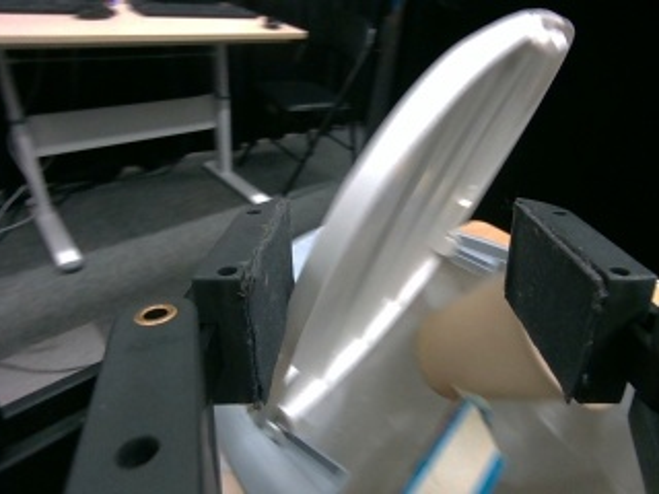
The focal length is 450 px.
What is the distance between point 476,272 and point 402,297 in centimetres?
4.5

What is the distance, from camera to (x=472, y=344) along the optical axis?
0.21 m

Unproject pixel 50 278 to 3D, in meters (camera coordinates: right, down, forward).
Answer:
(-0.910, 0.105, 1.549)

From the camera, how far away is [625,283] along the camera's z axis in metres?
0.07

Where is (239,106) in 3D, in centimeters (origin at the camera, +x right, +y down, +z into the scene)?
(-43.7, -69.9, 226.3)

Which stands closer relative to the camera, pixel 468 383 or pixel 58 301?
pixel 468 383

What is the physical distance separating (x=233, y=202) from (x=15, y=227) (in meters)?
0.80

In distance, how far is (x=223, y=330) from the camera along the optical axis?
8.0 centimetres

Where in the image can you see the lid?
(429,163)

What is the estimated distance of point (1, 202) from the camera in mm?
1842

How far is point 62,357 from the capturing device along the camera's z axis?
1.30 meters

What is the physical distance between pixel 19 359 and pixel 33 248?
1.769ft

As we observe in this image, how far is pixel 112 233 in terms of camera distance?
1790mm

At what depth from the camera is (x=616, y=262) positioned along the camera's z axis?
74 mm

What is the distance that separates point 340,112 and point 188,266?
986mm

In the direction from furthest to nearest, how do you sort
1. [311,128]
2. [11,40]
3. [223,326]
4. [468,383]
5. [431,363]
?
[311,128] > [11,40] > [431,363] > [468,383] > [223,326]

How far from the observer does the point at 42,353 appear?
1300 millimetres

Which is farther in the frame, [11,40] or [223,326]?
[11,40]
